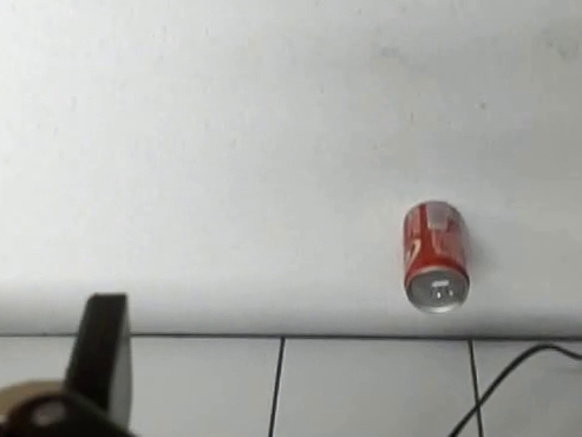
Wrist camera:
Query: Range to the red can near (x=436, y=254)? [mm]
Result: 765mm.
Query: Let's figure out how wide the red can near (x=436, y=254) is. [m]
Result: 0.055m.
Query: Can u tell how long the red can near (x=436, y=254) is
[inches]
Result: 4.2in.
